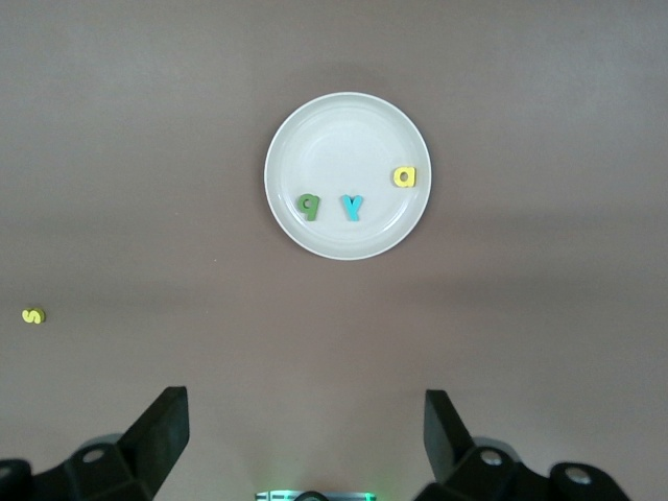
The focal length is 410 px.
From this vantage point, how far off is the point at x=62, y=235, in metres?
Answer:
0.532
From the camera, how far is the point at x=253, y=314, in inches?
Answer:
22.1
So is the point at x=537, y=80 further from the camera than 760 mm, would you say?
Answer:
no
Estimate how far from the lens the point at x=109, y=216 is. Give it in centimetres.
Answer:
52.3
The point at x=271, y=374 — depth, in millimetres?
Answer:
589
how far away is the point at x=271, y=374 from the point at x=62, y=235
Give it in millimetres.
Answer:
341
